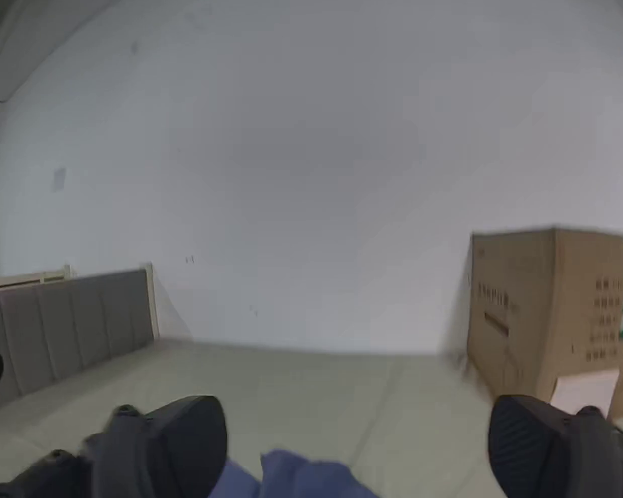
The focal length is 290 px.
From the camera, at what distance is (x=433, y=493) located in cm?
35.1

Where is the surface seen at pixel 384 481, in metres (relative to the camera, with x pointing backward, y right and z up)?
(-0.408, 0.124, -0.439)

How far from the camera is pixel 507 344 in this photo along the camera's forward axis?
2.091ft

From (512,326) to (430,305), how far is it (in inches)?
18.08

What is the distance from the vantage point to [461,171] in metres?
1.033

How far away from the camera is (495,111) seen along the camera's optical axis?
0.977 meters

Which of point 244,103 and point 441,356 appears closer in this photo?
point 441,356

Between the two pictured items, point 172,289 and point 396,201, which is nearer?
point 396,201

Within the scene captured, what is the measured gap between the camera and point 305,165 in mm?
1184

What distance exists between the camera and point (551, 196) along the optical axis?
92.4 centimetres

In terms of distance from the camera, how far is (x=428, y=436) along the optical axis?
52.9cm

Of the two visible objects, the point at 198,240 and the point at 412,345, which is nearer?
the point at 412,345

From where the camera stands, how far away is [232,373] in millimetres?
938

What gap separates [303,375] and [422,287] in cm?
57.9

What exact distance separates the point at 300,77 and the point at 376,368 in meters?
1.279

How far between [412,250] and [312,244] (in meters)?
0.407

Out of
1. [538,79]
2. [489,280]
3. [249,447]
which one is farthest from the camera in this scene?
[538,79]

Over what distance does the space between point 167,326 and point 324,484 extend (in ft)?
4.050

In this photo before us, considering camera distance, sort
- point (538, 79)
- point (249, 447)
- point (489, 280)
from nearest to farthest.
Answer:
point (249, 447)
point (489, 280)
point (538, 79)

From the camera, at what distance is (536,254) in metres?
0.518

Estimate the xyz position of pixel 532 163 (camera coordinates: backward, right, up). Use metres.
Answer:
(-0.945, 0.923, 0.396)

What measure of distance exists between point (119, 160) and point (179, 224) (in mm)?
647

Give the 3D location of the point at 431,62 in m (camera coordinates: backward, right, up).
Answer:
(-1.039, 0.500, 0.855)
